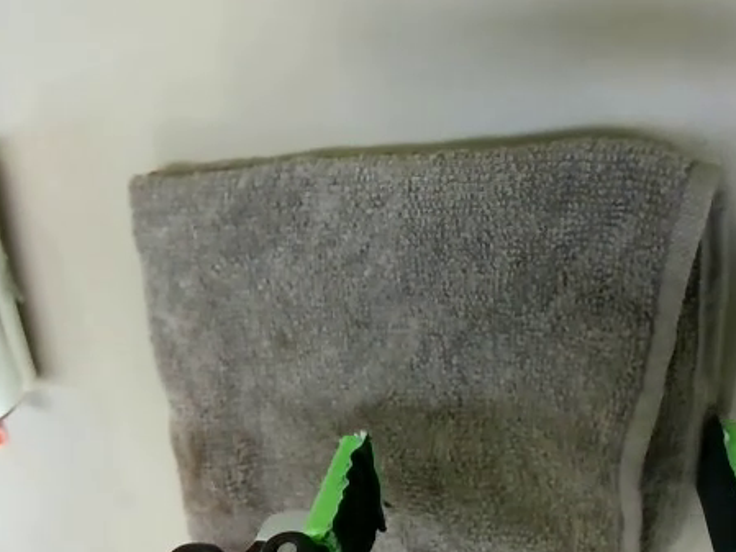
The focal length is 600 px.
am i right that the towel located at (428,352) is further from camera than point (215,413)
No
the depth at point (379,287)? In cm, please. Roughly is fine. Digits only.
15
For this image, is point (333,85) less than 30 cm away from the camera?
Yes
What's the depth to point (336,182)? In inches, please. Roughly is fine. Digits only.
6
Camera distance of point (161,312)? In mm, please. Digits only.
177
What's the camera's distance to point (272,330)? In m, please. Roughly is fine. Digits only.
0.16
